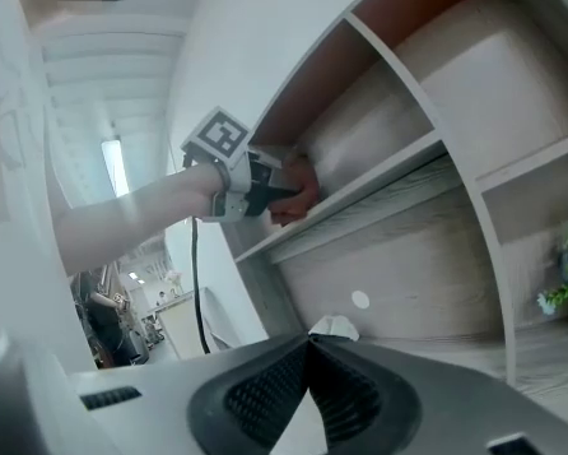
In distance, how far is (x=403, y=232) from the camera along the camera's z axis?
31.9 cm

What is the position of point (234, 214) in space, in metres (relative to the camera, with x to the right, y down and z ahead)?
(-0.074, -0.019, 0.287)

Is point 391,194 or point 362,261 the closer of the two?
point 391,194

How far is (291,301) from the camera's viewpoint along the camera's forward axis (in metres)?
0.668

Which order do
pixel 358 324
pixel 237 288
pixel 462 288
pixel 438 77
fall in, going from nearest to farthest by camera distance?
pixel 438 77 → pixel 462 288 → pixel 358 324 → pixel 237 288

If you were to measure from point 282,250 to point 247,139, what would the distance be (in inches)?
16.12

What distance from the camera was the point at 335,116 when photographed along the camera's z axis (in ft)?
1.227

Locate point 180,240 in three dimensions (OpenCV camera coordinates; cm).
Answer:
(-128.3, 14.6, 225.7)

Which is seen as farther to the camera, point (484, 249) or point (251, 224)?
point (251, 224)

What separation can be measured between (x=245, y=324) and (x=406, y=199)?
1.257m

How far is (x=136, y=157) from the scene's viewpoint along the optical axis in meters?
2.210

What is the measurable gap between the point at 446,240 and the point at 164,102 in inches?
101.27

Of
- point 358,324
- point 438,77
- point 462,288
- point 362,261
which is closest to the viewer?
point 438,77

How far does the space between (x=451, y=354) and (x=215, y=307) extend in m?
1.860

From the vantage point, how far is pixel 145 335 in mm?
3672

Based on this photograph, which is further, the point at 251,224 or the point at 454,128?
the point at 251,224

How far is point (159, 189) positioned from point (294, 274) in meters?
0.470

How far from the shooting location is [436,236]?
0.272m

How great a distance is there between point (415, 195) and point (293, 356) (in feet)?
1.046

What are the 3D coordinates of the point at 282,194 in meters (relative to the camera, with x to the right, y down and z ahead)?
(-0.004, -0.058, 0.335)

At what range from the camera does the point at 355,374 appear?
0.061 m

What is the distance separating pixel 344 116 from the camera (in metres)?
0.357

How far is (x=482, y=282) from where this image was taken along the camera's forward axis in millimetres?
217
